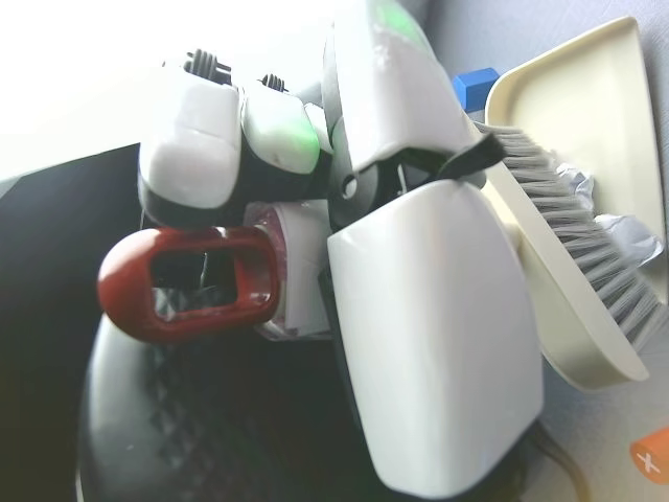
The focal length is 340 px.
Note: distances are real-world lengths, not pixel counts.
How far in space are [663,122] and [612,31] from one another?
0.06 meters

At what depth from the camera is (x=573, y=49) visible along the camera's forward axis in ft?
0.64

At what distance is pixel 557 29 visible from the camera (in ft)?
0.68

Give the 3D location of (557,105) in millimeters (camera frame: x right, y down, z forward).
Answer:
(159, -118, 230)

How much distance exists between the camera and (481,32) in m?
0.28

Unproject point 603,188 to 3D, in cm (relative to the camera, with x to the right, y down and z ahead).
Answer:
(17.7, -5.3, 21.2)

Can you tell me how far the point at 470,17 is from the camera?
281mm

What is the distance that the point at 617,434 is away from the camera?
0.27 m

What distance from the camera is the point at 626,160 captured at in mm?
189

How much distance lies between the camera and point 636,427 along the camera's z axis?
251mm

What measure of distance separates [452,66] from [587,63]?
0.17 meters

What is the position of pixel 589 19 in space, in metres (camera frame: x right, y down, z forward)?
(0.151, -0.150, 0.185)

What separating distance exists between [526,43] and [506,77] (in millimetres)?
26

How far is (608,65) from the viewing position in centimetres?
18.0

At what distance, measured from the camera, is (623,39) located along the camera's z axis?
6.49 inches

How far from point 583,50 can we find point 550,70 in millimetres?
33
